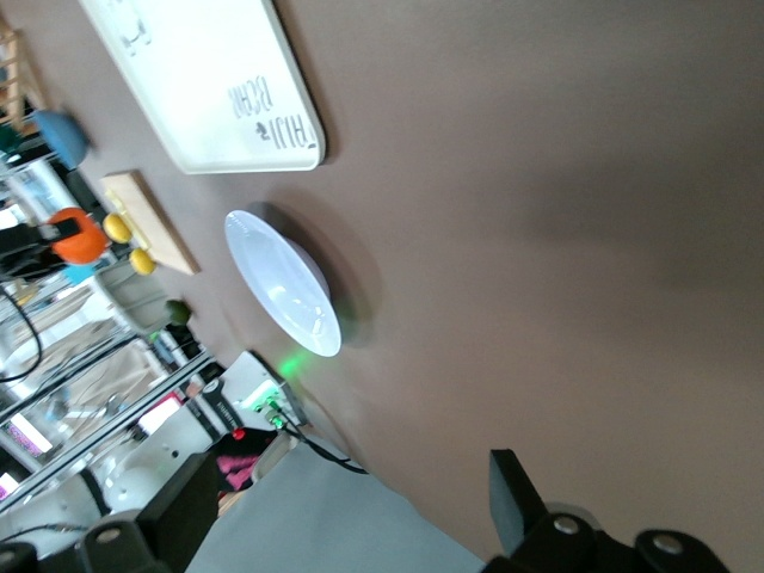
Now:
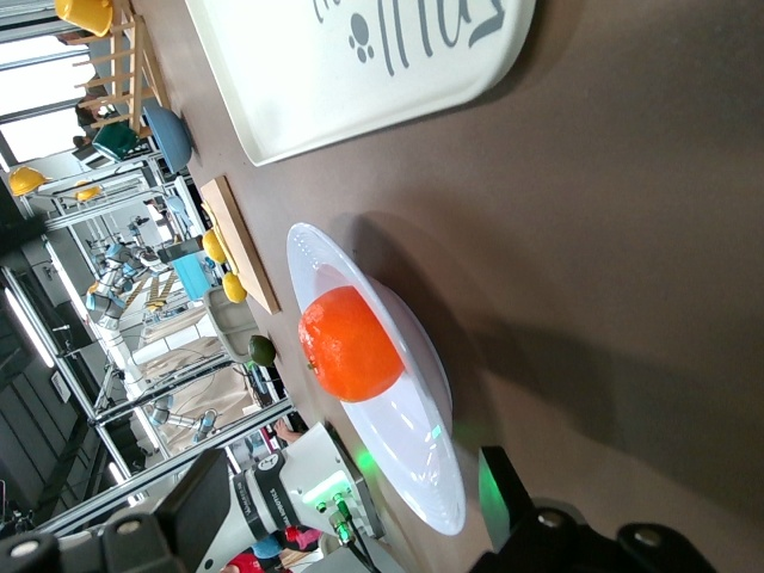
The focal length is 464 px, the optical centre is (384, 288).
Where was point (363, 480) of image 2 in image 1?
[286, 383]
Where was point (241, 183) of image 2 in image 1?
[160, 178]
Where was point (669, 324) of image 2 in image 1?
[379, 234]
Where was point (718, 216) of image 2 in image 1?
[378, 204]
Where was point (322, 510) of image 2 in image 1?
[259, 410]
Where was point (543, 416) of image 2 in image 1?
[361, 279]
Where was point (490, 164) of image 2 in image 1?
[322, 185]
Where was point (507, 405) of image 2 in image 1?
[349, 280]
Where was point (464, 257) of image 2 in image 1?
[320, 220]
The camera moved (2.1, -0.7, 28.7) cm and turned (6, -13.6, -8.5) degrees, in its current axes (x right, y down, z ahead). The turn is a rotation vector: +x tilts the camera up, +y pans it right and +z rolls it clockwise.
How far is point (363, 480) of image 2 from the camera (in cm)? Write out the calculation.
Same point in image 1: (286, 383)
Lens distortion: small
Without the rotation = (286, 383) rotated by (-6, 13.6, 8.5) degrees = (380, 424)
Disparity in y = 424 - 480 = -56 px
Pixels from centre = 424 - 288 = 136 px
Depth = (focal length * move down - pixels from centre * move ahead) / disparity = (464 * (-0.7) - 136 * 28.7) / (-56) = (-324.8 - 3903.2) / (-56) = -4228 / (-56) = 75.5 cm
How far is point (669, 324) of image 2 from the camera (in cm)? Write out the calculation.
Same point in image 1: (379, 234)
Lens distortion: small
Without the rotation = (379, 234) rotated by (-6, 13.6, 8.5) degrees = (495, 290)
Disparity in x = 495 - 669 = -174 px
Pixels from centre = 495 - 384 = 111 px
Depth = (focal length * move right - pixels from centre * move ahead) / disparity = (464 * 2.1 - 111 * 28.7) / (-174) = (974.4 - 3185.7) / (-174) = -2211.3 / (-174) = 12.7 cm
